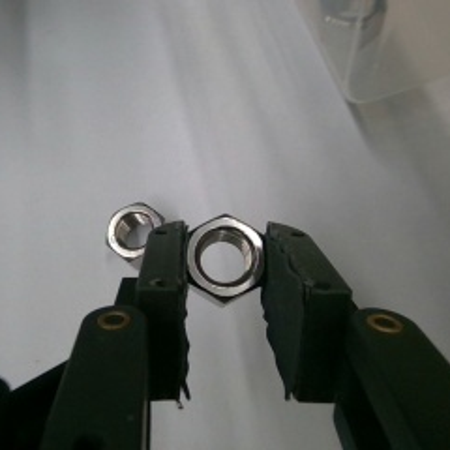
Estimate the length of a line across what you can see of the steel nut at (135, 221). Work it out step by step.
Actual size ≈ 2.1 cm
Opposite edges: (117, 251), (147, 204)
Apparent size = √((147 − 117)² + (251 − 204)²) = 56 px
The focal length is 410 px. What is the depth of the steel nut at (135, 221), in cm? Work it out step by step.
Distance from the camera = focal length × actual size / apparent size = 410 × 2.1 / 56 = 15.4 cm
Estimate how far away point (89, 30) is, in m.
0.212
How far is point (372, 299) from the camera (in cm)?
14.0
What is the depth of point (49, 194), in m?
0.179
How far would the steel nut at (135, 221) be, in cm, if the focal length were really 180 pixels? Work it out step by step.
Distance from the camera = focal length × actual size / apparent size = 180 × 2.1 / 56 = 6.8 cm
